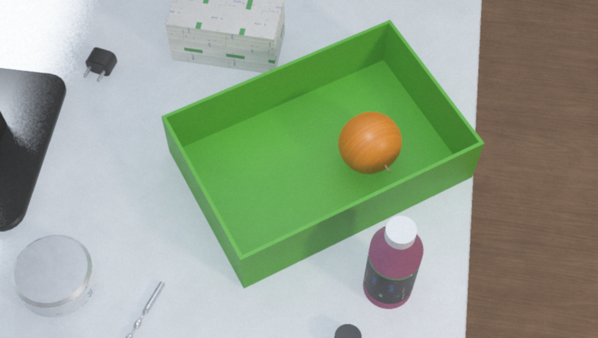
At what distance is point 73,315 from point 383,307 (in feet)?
1.09

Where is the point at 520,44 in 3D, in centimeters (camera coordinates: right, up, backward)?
(51.9, 29.2, -203.1)

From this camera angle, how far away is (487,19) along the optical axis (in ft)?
6.79

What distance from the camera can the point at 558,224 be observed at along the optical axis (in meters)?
1.79

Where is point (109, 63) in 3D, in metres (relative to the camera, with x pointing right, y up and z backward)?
(-0.235, 0.132, -1.074)

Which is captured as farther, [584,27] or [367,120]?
[584,27]

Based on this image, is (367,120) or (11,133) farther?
(11,133)

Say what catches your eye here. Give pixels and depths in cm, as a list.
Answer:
- box (227, 32): 103.6 cm
- can (54, 275): 91.3 cm

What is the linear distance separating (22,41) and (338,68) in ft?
1.35

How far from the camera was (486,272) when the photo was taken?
1734mm

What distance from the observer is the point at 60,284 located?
908 mm

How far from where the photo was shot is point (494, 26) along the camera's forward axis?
81.03 inches

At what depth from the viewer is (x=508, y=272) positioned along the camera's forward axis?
1.74m

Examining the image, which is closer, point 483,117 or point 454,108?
point 454,108

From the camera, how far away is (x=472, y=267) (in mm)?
1740

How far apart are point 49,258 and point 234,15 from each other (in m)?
0.36

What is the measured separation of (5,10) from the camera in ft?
3.75

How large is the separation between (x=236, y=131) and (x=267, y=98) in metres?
0.06
